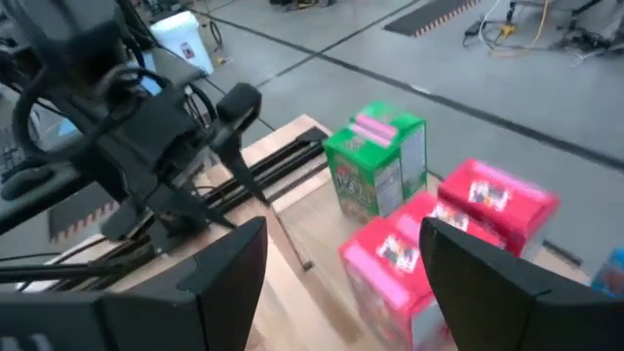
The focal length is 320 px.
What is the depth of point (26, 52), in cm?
25.2
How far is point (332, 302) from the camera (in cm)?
48.8
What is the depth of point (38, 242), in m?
2.201
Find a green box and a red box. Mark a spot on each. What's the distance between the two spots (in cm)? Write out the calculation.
Green box: pixel (375, 150), depth: about 30.5 cm
Red box: pixel (505, 201), depth: about 22.7 cm
Offset in the image plane: about 9.1 cm
Depth offset = 30.5 - 22.7 = 7.8 cm
Straight-line distance = sqrt(offset in the image plane^2 + depth offset^2) = sqrt(9.1^2 + 7.8^2) = 12.0 cm
